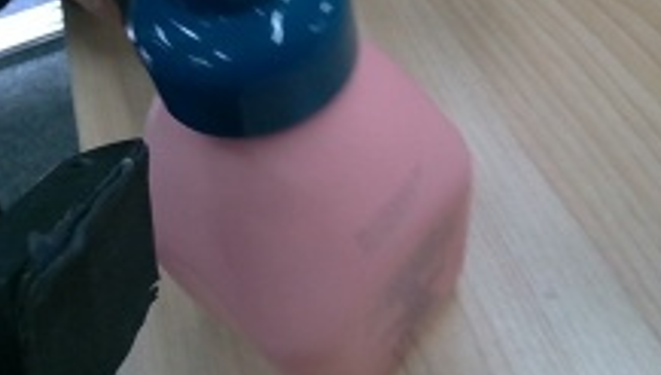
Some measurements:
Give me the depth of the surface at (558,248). approximately 0.214 m
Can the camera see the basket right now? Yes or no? no
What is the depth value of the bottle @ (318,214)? approximately 0.124 m
